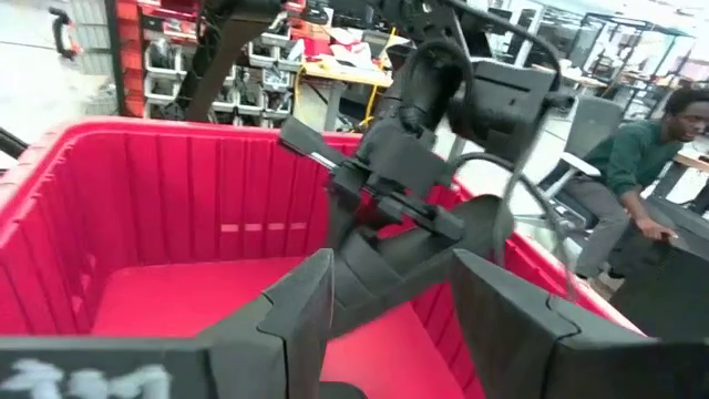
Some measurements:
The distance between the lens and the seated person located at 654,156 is 184.0 cm.
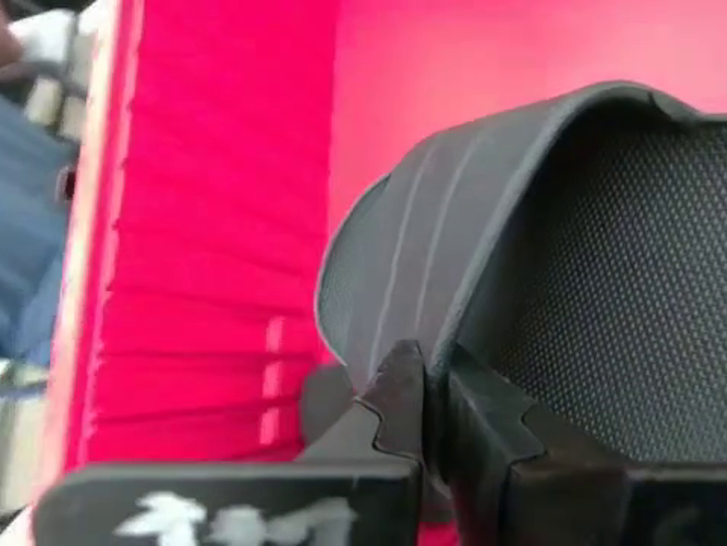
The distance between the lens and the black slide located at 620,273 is 13.6 cm.
